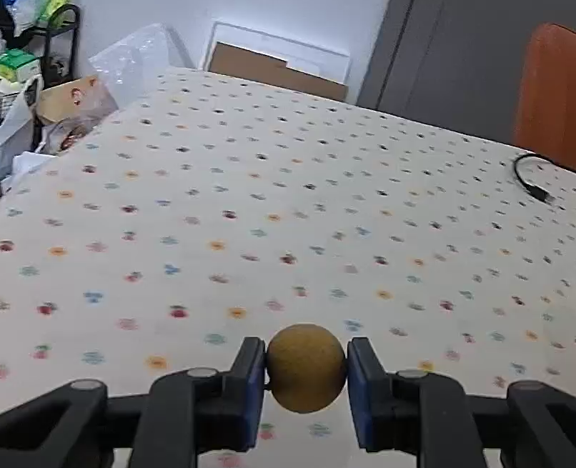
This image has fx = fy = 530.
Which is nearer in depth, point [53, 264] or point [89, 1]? Point [53, 264].
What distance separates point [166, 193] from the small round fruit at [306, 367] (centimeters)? ~19.7 centimetres.
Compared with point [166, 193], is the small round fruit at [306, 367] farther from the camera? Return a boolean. False
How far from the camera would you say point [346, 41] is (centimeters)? ~167.1 centimetres.
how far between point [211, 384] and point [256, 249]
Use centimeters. ~18.5 centimetres.
